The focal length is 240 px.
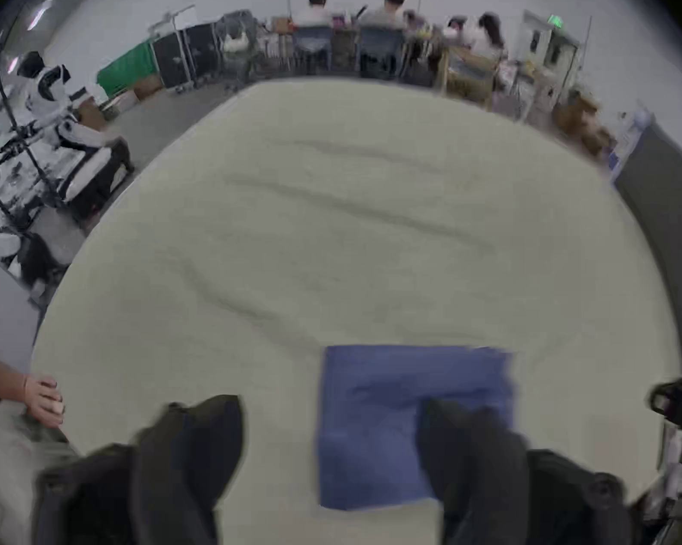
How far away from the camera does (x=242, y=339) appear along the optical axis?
0.930ft

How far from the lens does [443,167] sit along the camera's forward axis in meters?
0.50

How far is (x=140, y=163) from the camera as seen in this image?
1605mm

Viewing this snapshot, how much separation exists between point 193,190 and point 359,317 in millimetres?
439

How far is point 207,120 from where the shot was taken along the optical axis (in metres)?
0.71

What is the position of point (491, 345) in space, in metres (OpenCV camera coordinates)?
(0.209, 0.096, 0.287)

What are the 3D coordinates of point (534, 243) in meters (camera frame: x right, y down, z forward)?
(0.393, -0.067, 0.396)

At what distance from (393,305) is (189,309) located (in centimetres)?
28.4

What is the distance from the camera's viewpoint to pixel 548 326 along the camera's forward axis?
0.986ft

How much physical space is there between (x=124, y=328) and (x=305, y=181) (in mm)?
415

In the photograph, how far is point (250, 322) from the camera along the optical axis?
0.30 metres

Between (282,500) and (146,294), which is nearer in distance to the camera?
(282,500)

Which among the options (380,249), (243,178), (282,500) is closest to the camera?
(282,500)

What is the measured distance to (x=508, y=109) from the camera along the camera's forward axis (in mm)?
2495

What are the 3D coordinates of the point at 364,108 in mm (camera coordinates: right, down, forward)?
(79, -552, 702)

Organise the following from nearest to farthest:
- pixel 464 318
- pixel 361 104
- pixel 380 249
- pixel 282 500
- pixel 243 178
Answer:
pixel 282 500 < pixel 464 318 < pixel 380 249 < pixel 243 178 < pixel 361 104

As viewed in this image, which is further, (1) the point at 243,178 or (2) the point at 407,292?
(1) the point at 243,178

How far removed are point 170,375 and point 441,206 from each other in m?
0.51

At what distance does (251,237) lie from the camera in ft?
1.22

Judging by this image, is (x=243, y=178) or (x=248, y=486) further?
(x=243, y=178)

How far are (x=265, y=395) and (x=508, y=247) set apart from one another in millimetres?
460

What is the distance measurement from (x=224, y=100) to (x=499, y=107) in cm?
361.0

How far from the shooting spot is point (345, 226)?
0.39 m
